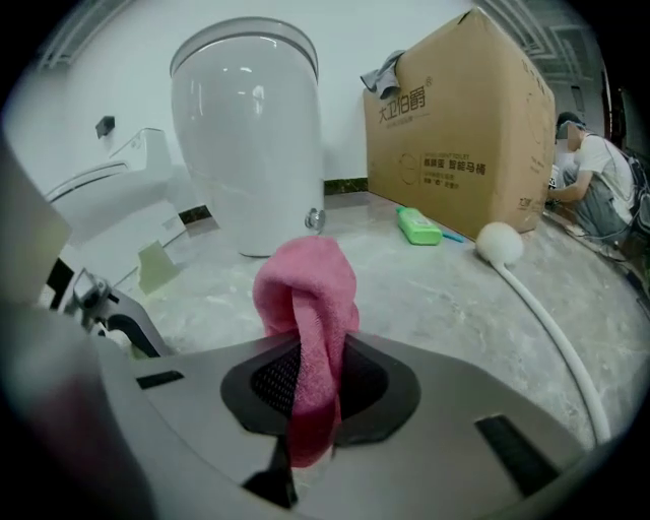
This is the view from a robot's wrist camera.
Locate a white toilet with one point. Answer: [250, 133]
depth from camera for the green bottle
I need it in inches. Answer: It's 12.9 inches away.
